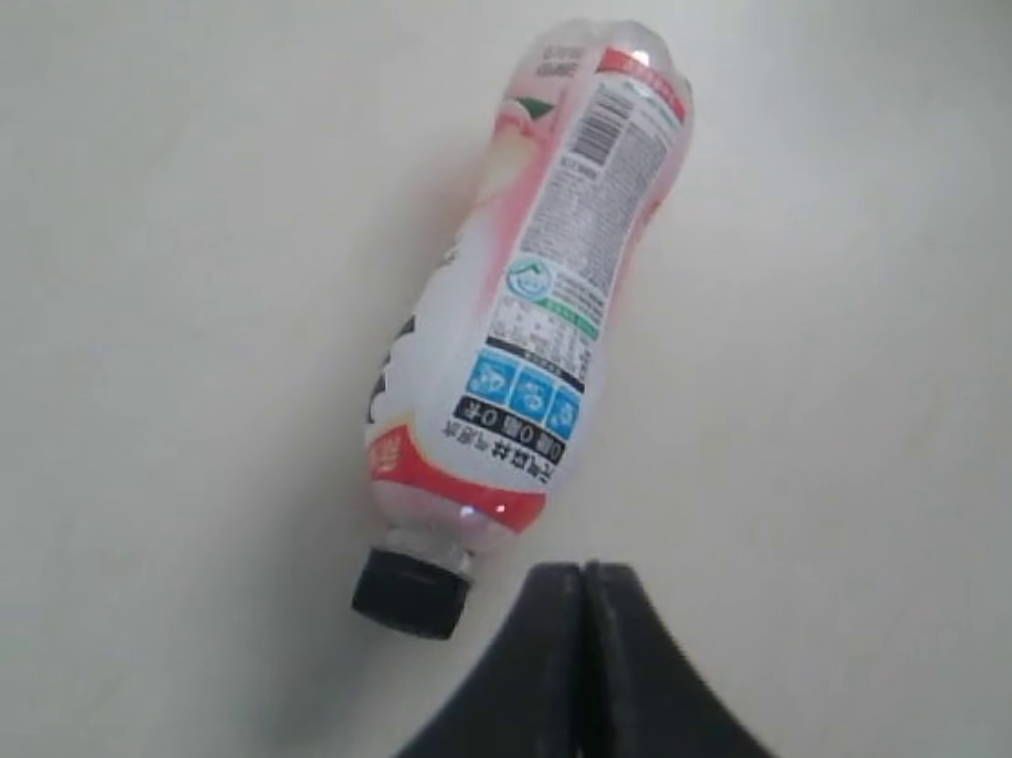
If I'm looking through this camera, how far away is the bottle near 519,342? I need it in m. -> About 0.252 m from the camera.
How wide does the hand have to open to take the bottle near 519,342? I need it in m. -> Somewhere near 0.056 m.
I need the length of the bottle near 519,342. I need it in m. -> I'd put the bottle near 519,342 at 0.202 m.
